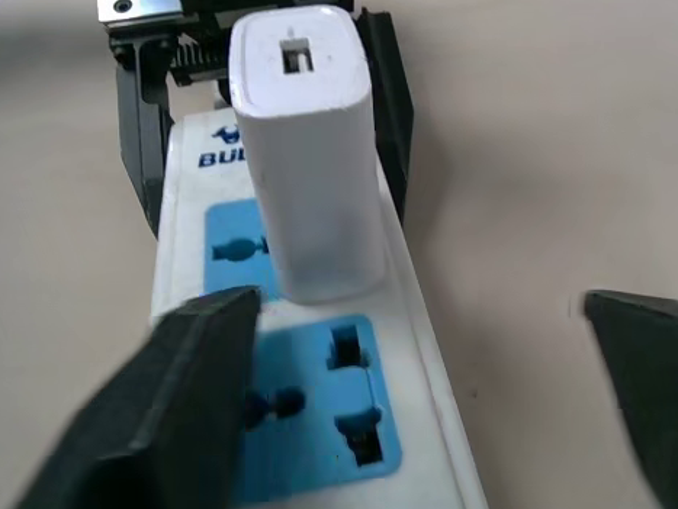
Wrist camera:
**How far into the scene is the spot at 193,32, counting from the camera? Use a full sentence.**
The spot at 193,32 lies at roughly 6.7 in from the camera.

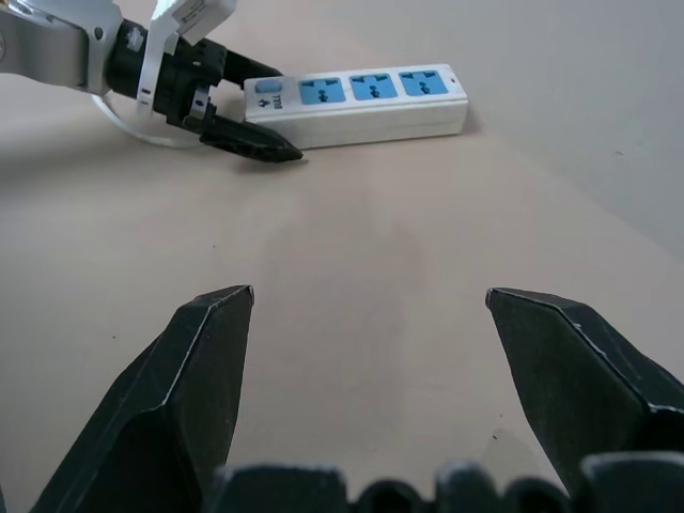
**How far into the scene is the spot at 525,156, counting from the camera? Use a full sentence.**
The spot at 525,156 lies at roughly 12.9 in from the camera.

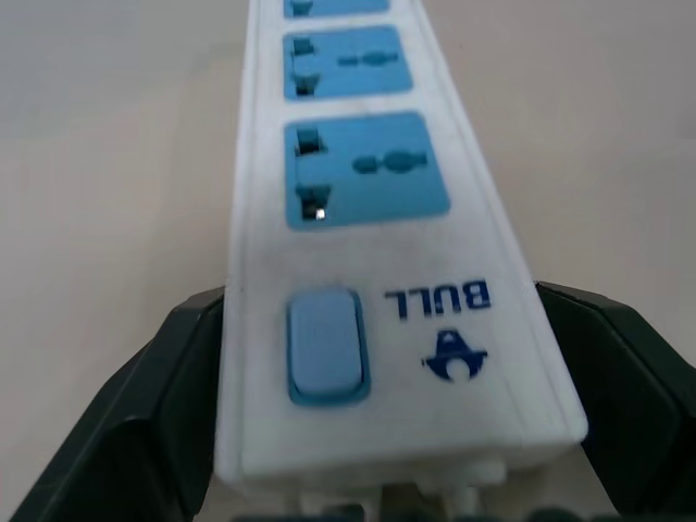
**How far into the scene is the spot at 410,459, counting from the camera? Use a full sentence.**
The spot at 410,459 lies at roughly 2.5 in from the camera.

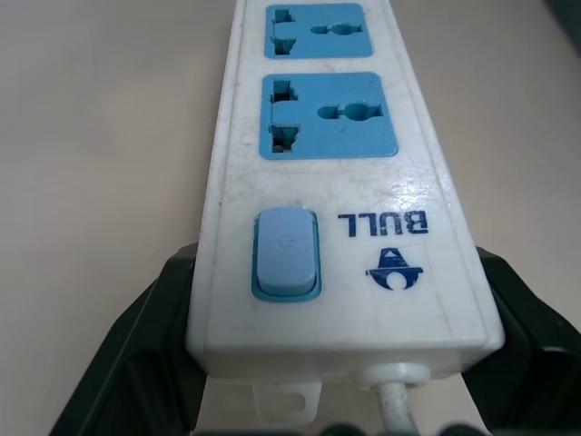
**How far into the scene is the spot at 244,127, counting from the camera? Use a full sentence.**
The spot at 244,127 lies at roughly 3.7 in from the camera.

